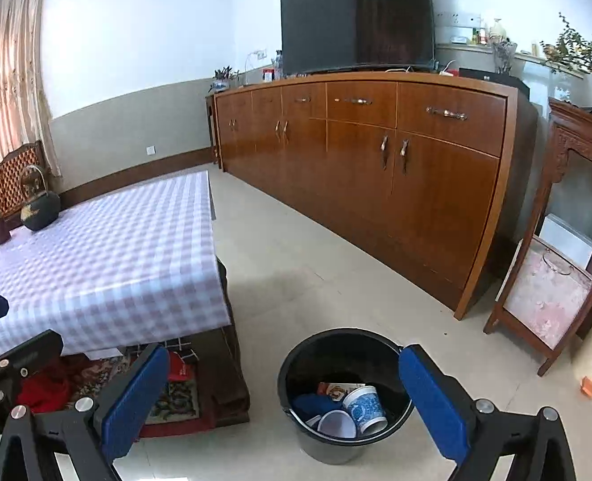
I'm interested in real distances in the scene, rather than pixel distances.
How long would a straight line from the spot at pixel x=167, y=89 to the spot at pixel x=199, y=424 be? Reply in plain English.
Between the spot at pixel x=167, y=89 and the spot at pixel x=199, y=424, the distance is 113.9 inches.
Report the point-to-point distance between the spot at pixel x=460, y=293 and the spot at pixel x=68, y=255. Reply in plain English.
Taking depth into account, the spot at pixel x=460, y=293 and the spot at pixel x=68, y=255 are 42.8 inches apart.
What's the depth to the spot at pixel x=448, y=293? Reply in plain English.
The spot at pixel x=448, y=293 has a depth from the camera of 33.5 inches.
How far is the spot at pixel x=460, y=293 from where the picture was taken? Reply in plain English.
Seen from the camera, the spot at pixel x=460, y=293 lies at a depth of 31.6 inches.
